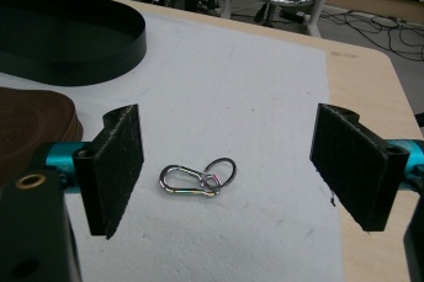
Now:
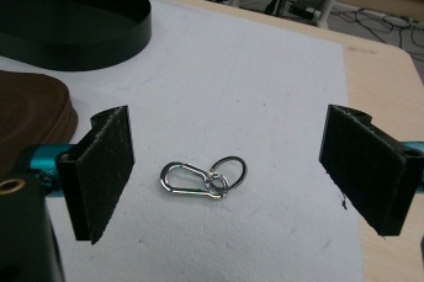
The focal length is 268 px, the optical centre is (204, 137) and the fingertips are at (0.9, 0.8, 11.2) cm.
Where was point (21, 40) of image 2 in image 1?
[28, 59]
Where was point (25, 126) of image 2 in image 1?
[37, 138]
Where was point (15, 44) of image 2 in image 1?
[22, 64]
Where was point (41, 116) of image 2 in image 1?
[51, 128]
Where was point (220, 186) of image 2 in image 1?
[213, 185]
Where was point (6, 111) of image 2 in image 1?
[20, 125]
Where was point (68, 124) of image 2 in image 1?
[75, 135]
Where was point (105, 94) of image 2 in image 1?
[106, 106]
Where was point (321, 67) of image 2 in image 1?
[305, 72]
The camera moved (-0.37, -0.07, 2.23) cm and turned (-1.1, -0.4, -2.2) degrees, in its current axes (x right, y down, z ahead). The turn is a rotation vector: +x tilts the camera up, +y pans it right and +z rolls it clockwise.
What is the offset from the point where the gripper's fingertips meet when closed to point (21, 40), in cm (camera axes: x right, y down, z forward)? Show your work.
In image 1: (28, 59)
Lens distortion: small
With the camera's turn undone = (28, 59) rotated by (1.1, 0.4, 2.2) degrees = (33, 47)
Parallax in x = 33 − 21 = 12 px
Pixels from centre = 33 − 204 = -171 px
Depth = (focal length × move right − pixels from centre × move ahead) / parallax = (268 × (-0.37) − (-171) × 2.23) / 12 = (-99.16 − (-381.33)) / 12 = 282.17 / 12 = 23.5 cm
Right of the camera ≈ -16.2 cm
Down from the camera ≈ -8.6 cm
From the fingertips = (right, down, depth) − fingertips = (-16.2, -8.6, 23.5) − (0.9, 0.8, 11.2) = (-17.1, -9.4, 12.3) cm
Is that point where the fingertips would close? no
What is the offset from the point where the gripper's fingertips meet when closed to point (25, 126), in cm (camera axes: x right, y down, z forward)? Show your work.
In image 1: (37, 138)
Lens distortion: small
With the camera's turn undone = (37, 138) rotated by (1.1, 0.4, 2.2) degrees = (40, 127)
Parallax in x = 40 − 25 = 15 px
Pixels from centre = 40 − 204 = -164 px
Depth = (focal length × move right − pixels from centre × move ahead) / parallax = (268 × (-0.37) − (-164) × 2.23) / 15 = (-99.16 − (-365.72)) / 15 = 266.56 / 15 = 17.8 cm
Right of the camera = (x − centre x) × depth / focal length = (25 − 204) × 17.8 / 268 = -11.9 cm
Down from the camera = (y − centre y) × depth / focal length = (126 − 137) × 17.8 / 268 = -0.7 cm
From the fingertips = (right, down, depth) − fingertips = (-11.9, -0.7, 17.8) − (0.9, 0.8, 11.2) = (-12.8, -1.5, 6.6) cm
Is that point where the fingertips would close? no
